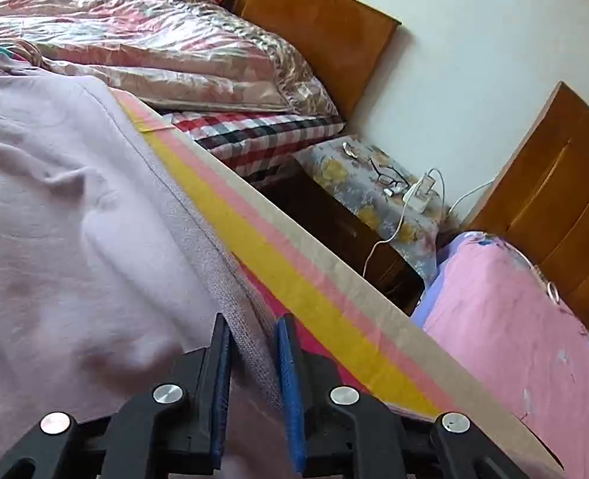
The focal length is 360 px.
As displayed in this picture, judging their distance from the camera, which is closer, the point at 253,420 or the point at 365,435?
the point at 365,435

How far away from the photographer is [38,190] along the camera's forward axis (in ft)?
0.831

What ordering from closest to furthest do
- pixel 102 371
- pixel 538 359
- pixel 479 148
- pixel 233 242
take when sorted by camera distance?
pixel 102 371 → pixel 233 242 → pixel 538 359 → pixel 479 148

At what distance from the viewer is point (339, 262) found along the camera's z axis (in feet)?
1.258

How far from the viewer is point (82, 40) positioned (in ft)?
3.002

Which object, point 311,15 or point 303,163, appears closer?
point 303,163

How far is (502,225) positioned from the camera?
3.664 ft

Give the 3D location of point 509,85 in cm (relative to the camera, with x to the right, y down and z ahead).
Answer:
(79.5, -54.3, 106.6)

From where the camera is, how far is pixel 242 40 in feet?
3.875

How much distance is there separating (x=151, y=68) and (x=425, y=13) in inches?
39.39

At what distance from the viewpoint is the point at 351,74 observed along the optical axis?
1326 millimetres

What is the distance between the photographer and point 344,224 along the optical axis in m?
1.136

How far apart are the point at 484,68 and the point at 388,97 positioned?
0.409m

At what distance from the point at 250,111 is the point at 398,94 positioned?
2.022 feet

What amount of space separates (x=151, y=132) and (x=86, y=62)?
1.967 ft

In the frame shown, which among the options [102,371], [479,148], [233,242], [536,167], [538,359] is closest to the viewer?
[102,371]

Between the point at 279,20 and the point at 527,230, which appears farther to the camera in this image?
the point at 279,20

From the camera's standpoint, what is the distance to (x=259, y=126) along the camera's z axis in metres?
1.013

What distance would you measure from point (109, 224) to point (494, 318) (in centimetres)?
74.0

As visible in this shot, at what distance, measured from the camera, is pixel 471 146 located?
122.9cm

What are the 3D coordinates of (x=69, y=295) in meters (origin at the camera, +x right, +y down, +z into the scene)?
(-0.143, 0.037, 0.201)

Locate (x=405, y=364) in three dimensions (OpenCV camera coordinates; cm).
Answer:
(10.7, 11.6, 31.8)

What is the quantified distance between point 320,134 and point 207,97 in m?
0.434
